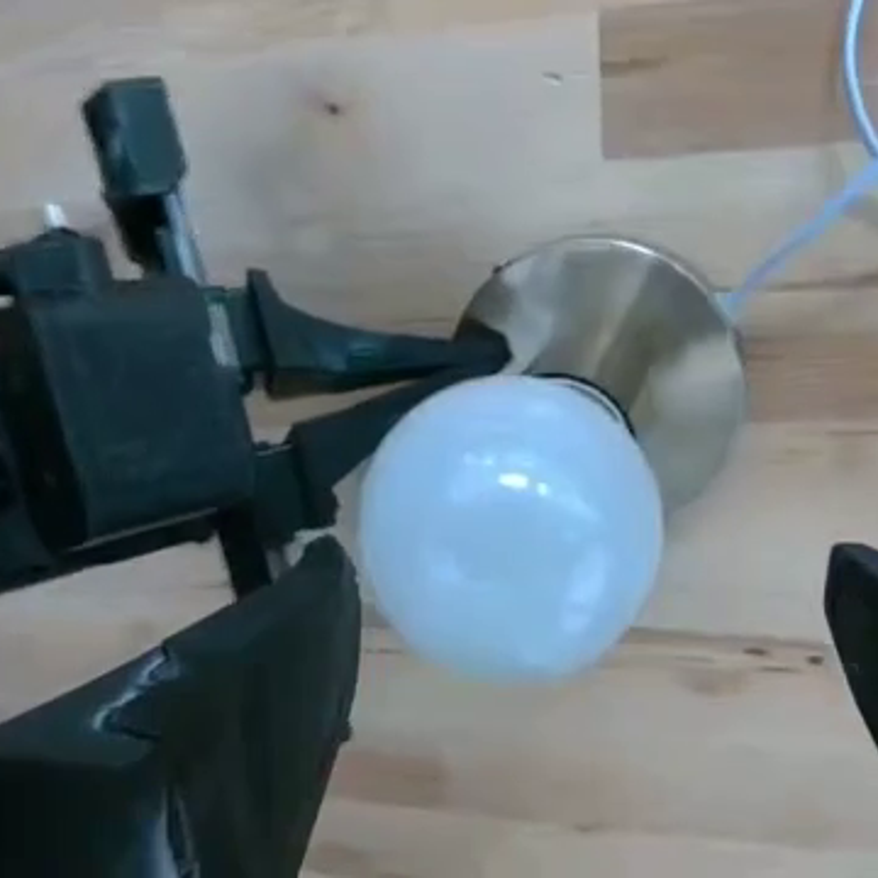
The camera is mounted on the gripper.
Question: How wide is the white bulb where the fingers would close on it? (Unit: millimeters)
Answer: ~57mm.

